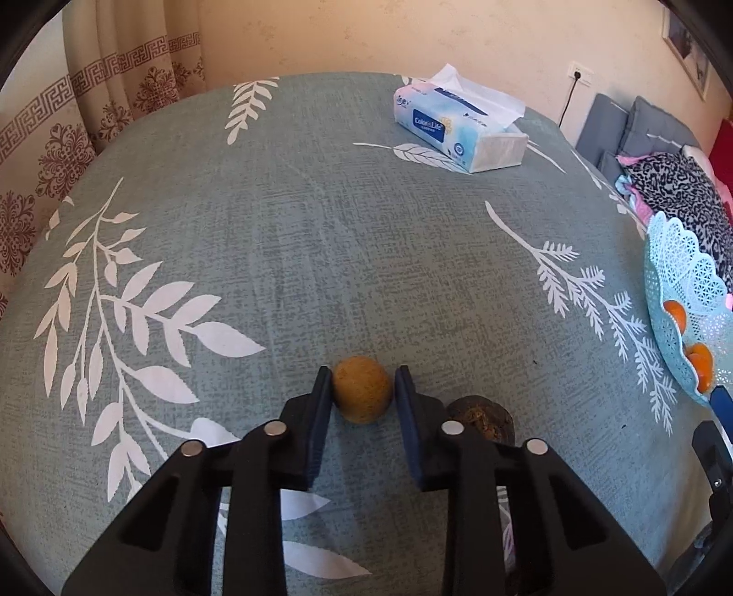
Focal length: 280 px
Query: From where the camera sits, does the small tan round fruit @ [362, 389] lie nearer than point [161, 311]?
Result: yes
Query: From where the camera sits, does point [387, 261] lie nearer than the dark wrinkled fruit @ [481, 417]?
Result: no
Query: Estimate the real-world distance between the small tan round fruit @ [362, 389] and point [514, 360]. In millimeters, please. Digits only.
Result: 90
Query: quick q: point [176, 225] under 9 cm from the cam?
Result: no
